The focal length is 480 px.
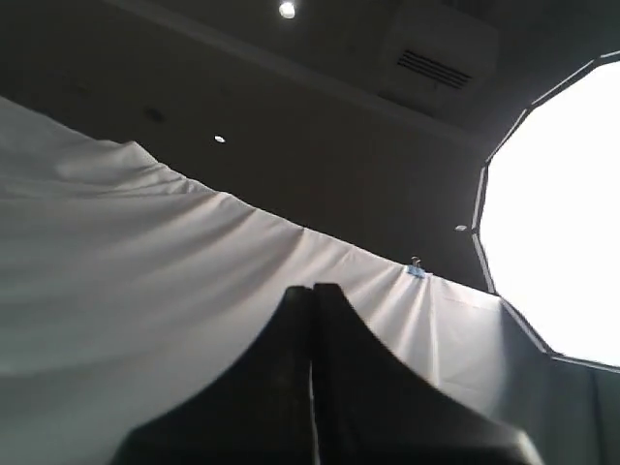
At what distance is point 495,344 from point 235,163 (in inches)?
97.73

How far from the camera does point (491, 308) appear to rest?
1.263m

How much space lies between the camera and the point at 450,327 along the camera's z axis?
1.191m

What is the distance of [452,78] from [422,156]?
1.839ft

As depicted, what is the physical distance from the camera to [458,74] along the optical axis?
2.635 meters

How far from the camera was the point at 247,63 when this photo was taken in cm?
283.3

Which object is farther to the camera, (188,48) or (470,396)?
(188,48)

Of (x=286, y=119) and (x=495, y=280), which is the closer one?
(x=495, y=280)

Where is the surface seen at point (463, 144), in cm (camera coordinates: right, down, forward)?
(95.9, -40.9, 296.0)

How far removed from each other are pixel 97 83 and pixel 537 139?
2.842m

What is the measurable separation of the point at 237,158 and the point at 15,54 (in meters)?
1.558

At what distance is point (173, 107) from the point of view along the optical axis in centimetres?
315.5

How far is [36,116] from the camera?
1147 millimetres

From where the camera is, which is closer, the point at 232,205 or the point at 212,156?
the point at 232,205

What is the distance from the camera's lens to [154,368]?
0.898 meters

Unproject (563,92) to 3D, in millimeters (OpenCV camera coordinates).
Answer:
(592, -275, 1119)

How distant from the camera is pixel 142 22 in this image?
9.080 feet

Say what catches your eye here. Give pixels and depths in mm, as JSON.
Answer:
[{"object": "draped cloth", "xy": [145, 271], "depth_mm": 1017}]
